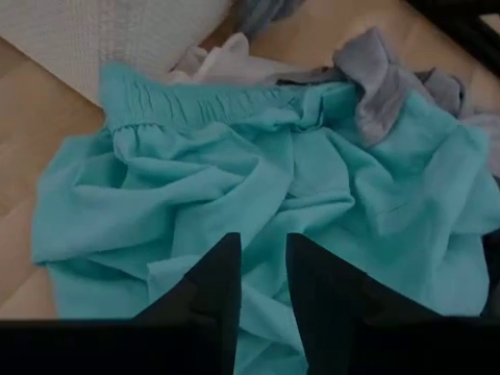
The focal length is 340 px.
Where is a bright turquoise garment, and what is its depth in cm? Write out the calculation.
Position in the image: (289, 186)
Edges: (36, 207), (480, 242)
Size in the image = sqrt((480 - 36)**2 + (242 - 207)**2) = 445 px
True size ~ 30.0 cm
Distance from the camera = focal length * true size / size in the image = 340 * 30.0 / 445 = 22.9 cm
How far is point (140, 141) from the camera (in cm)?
21.1
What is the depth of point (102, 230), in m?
0.200
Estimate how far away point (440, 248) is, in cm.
18.2
